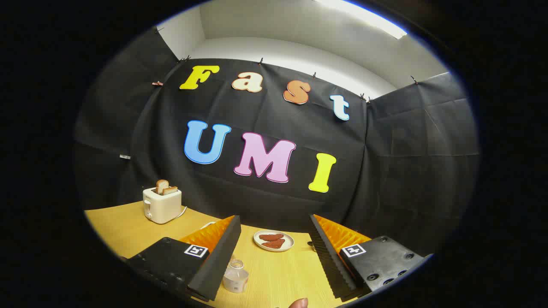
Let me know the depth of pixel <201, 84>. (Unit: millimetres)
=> 848 millimetres
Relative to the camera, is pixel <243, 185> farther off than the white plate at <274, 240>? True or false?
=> true
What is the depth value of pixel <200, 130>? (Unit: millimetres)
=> 818 millimetres
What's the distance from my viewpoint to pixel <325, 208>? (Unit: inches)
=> 34.0 inches
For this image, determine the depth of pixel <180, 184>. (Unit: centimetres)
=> 76.4 centimetres
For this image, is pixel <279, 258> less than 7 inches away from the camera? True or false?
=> false
